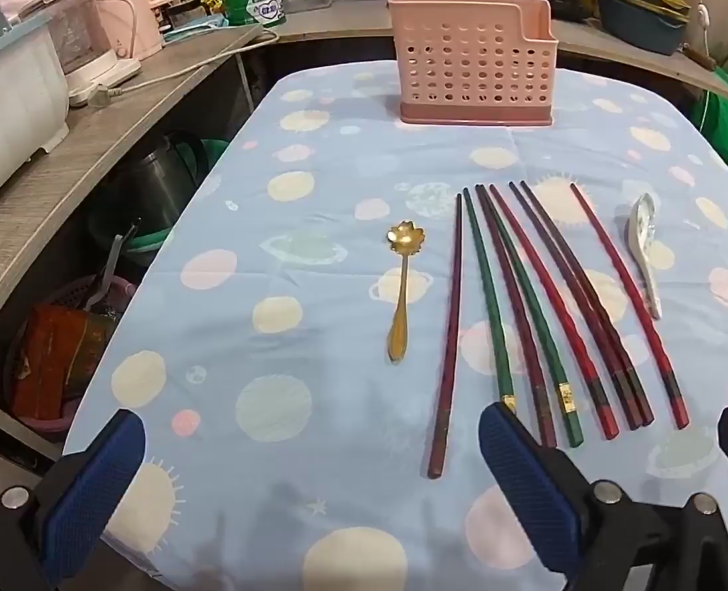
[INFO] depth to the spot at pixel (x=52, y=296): 57.4 centimetres
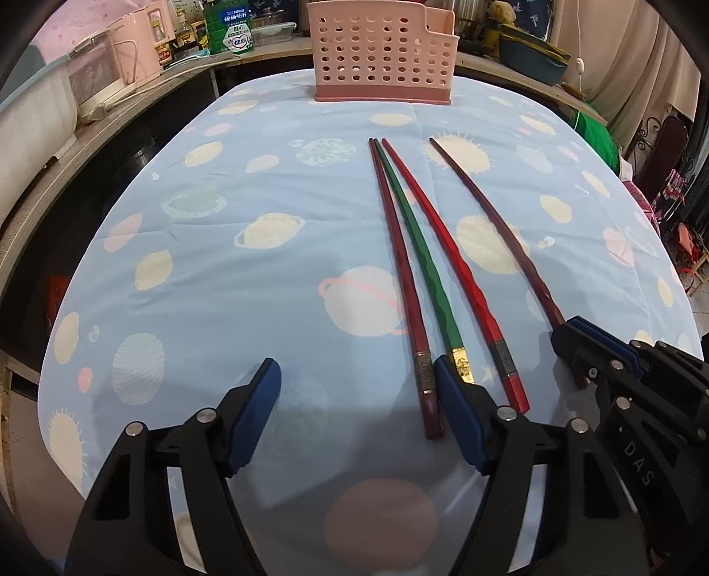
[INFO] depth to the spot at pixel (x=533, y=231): 16.9 centimetres
